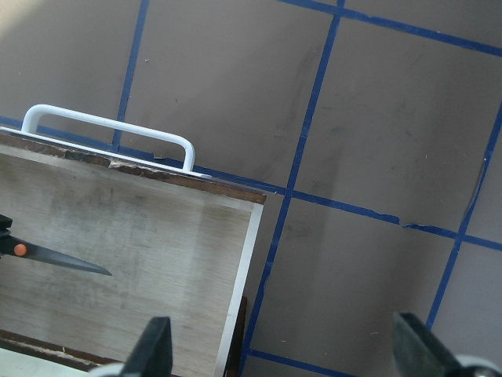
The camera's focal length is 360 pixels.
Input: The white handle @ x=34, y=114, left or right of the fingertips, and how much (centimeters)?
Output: Left by 22.0 cm
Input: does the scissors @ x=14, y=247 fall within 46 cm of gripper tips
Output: Yep
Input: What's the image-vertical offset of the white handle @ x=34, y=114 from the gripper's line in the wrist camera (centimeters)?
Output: Up by 10.9 cm
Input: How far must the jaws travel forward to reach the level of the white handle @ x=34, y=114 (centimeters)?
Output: 19.3 cm
